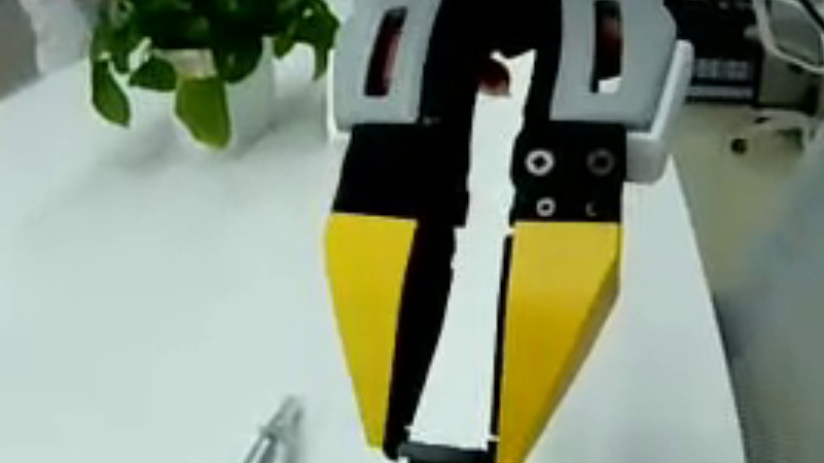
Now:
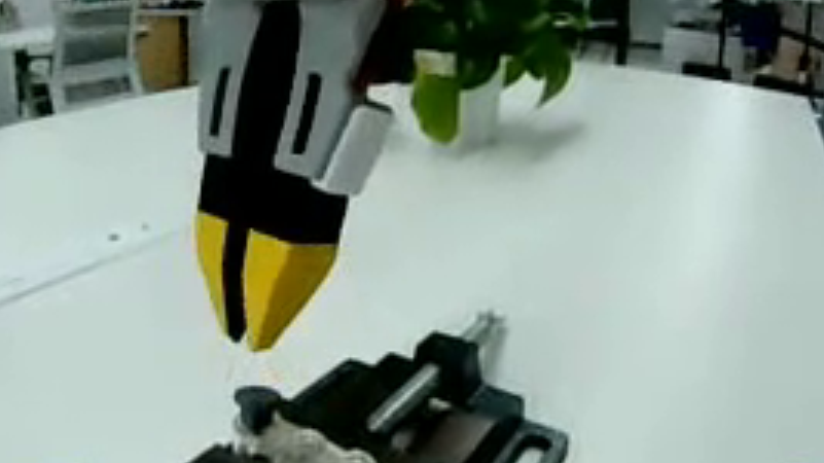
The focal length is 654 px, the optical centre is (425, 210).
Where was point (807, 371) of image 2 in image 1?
[638, 388]
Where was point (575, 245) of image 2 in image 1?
hidden
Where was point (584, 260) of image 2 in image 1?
hidden
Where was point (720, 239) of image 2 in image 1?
hidden
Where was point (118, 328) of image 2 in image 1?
out of view
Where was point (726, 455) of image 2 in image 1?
out of view
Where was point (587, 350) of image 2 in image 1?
hidden
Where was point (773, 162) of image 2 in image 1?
hidden
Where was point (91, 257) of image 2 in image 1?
out of view
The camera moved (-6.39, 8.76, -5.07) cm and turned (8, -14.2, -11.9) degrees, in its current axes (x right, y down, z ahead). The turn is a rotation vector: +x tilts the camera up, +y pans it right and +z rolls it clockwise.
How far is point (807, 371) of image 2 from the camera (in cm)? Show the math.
Match in image 1: (638, 388)
Lens distortion: too large to triangulate
Depth by eye ≈ 37.2 cm
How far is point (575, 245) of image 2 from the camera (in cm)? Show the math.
Match in image 1: hidden, so can't triangulate
Depth by eye ≈ 57.4 cm
